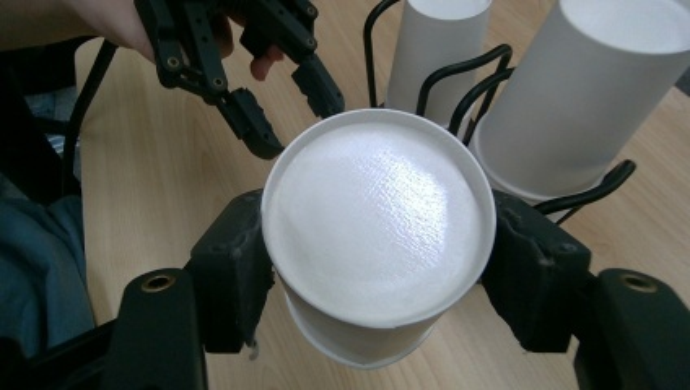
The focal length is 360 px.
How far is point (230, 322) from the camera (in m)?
0.072
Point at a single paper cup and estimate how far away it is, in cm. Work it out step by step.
Pixel: (378, 236)
Edge pixels: (284, 151), (453, 304)
Size in the image = √((453 - 284)² + (304 - 151)²) = 228 px
Actual size ≈ 5.3 cm
Depth = focal length · actual size / size in the image = 360 · 5.3 / 228 = 8.4 cm
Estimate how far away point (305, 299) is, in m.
0.076
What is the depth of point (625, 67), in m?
0.131
